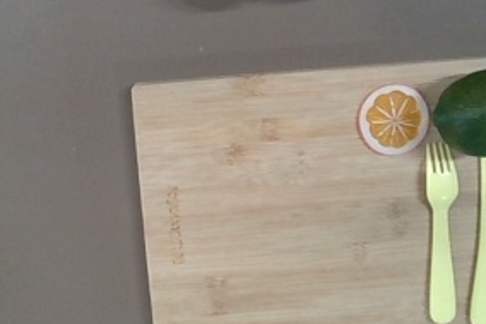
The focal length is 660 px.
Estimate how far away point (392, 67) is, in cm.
53.0
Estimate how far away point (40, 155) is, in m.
0.56
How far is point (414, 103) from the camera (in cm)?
53.0
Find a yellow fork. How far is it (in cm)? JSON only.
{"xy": [440, 177], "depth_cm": 53.7}
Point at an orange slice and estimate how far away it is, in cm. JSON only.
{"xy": [396, 114], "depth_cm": 53.2}
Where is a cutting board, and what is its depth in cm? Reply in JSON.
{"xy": [288, 234], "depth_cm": 55.5}
